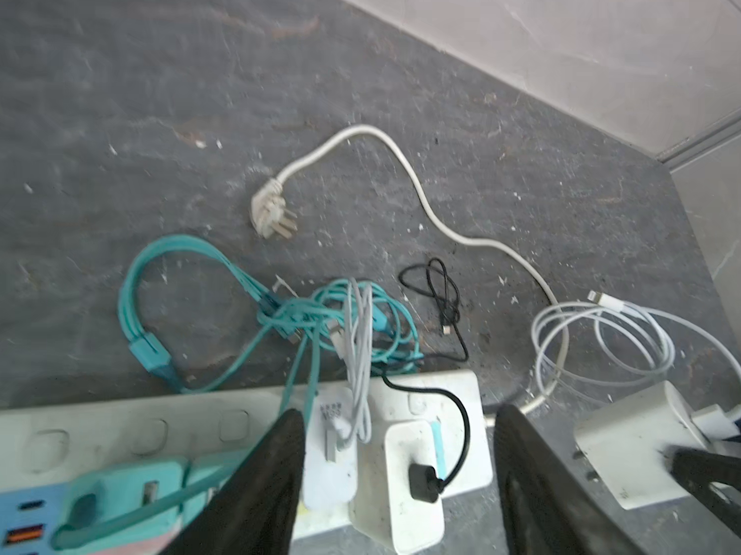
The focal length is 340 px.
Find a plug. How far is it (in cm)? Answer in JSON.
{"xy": [271, 220], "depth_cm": 27.1}
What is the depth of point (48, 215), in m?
0.22
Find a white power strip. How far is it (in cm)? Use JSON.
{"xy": [27, 447], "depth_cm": 16.3}
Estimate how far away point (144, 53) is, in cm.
29.5
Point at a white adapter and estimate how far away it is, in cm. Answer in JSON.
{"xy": [628, 439], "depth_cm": 18.6}
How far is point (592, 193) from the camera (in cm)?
54.6
